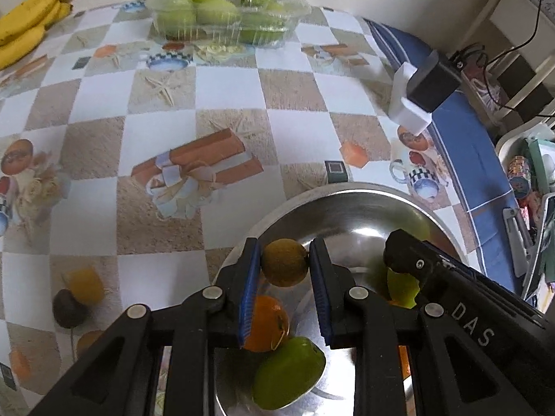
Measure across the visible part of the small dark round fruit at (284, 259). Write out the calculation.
True span ≈ 2.3 cm
Edges: (284, 238), (284, 287)
Span in pixels = 287 - 238 = 49 px
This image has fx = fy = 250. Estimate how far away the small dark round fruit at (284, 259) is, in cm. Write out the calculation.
Depth = focal length * true span / span in pixels = 250 * 2.3 / 49 = 11.7 cm
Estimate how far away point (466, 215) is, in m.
0.246
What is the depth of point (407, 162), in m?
0.250
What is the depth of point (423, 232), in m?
0.193
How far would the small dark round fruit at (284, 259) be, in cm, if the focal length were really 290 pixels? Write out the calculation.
Depth = focal length * true span / span in pixels = 290 * 2.3 / 49 = 13.6 cm
